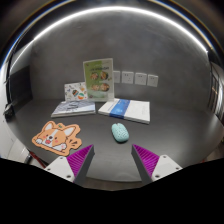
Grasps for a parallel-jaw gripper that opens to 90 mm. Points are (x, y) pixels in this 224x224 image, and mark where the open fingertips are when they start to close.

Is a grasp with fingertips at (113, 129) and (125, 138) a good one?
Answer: No

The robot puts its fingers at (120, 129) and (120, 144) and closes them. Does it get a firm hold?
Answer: No

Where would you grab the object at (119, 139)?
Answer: [[109, 135], [129, 132]]

